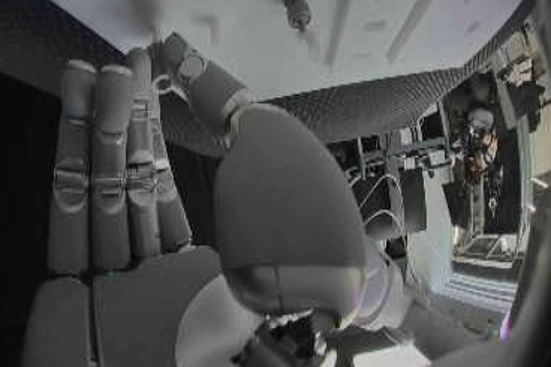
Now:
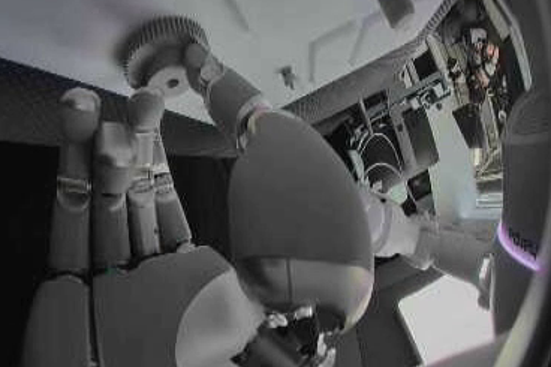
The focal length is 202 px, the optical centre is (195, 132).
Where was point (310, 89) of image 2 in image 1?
[322, 80]
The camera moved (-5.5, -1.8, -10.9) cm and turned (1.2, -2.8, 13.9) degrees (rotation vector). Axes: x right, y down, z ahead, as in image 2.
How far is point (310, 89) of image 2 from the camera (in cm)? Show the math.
Same point in image 1: (322, 80)
Lens distortion: too large to triangulate
Depth ≈ 29.7 cm
